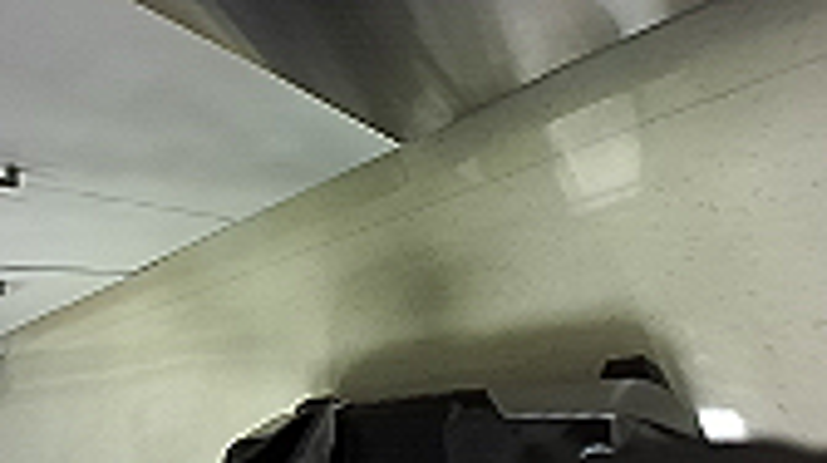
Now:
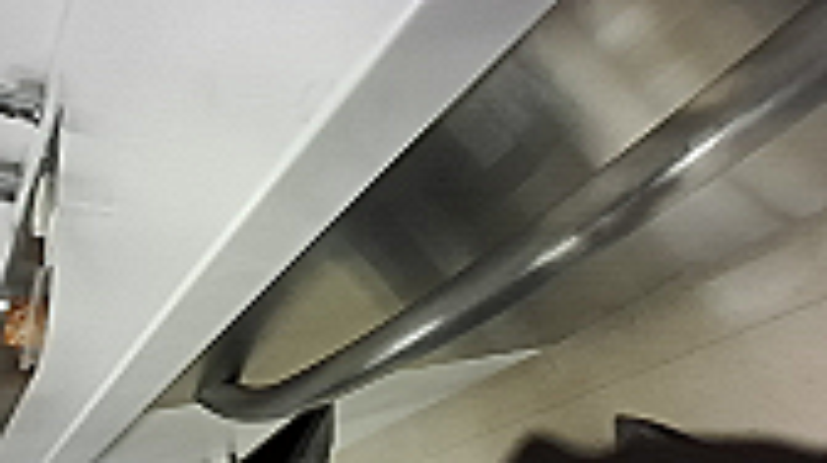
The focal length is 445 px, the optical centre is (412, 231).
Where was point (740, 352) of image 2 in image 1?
[575, 170]
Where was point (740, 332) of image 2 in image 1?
[581, 151]
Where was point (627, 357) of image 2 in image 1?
[476, 169]
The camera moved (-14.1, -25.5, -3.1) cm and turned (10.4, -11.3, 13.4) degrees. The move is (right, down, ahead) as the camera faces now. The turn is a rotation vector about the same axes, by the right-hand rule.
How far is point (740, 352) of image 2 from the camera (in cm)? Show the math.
Match in image 1: (575, 170)
Lens distortion: small
With the camera's turn undone = (575, 170) rotated by (-10.4, 11.3, -13.4) degrees = (668, 199)
Disparity in y = 199 - 352 = -153 px
Pixels from centre = 199 - 231 = -32 px
Depth = (focal length * move down - pixels from centre * move ahead) / disparity = (445 * (-25.5) - (-32) * (-3.1)) / (-153) = (-11347.5 - 99.2) / (-153) = -11446.7 / (-153) = 74.8 cm
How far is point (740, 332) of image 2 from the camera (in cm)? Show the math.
Match in image 1: (581, 151)
Lens distortion: small
With the camera's turn undone = (581, 151) rotated by (-10.4, 11.3, -13.4) degrees = (668, 178)
Disparity in y = 178 - 332 = -154 px
Pixels from centre = 178 - 231 = -53 px
Depth = (focal length * move down - pixels from centre * move ahead) / disparity = (445 * (-25.5) - (-53) * (-3.1)) / (-154) = (-11347.5 - 164.3) / (-154) = -11511.8 / (-154) = 74.8 cm
